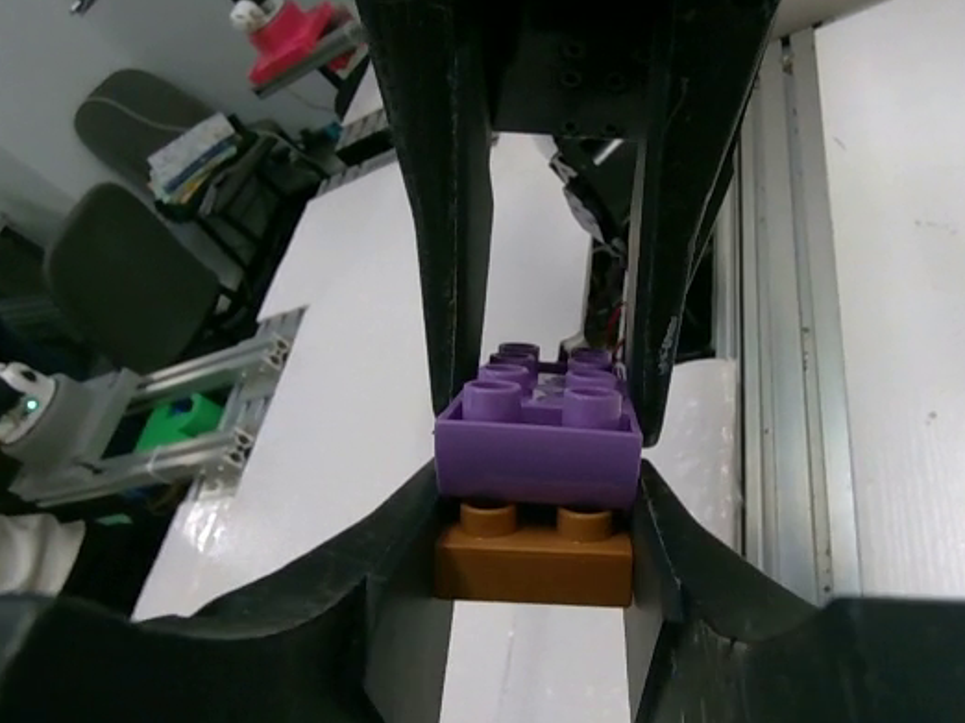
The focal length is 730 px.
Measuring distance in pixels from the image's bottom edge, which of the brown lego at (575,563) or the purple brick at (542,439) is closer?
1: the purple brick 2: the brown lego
2: the brown lego
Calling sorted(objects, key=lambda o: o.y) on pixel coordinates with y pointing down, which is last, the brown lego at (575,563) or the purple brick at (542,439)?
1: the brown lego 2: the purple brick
1: the brown lego
